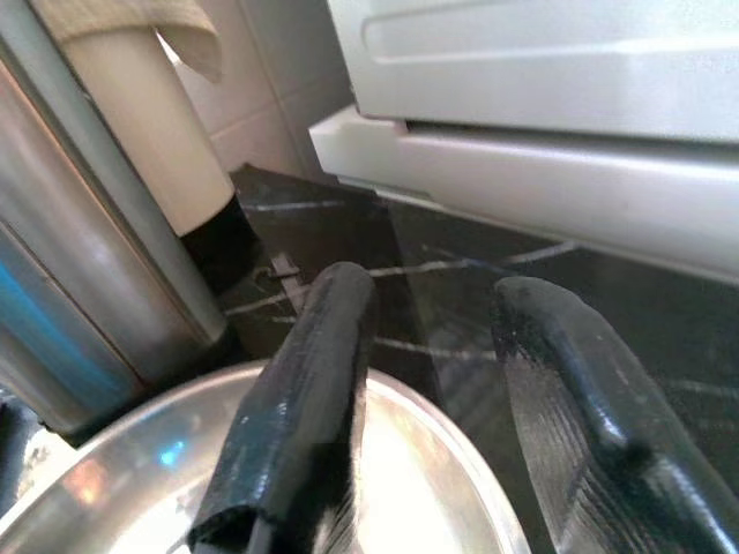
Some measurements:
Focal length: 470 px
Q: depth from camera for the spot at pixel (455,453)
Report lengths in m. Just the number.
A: 0.137
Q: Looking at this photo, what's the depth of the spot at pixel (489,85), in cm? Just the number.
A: 31.1
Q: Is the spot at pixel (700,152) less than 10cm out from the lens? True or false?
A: False.
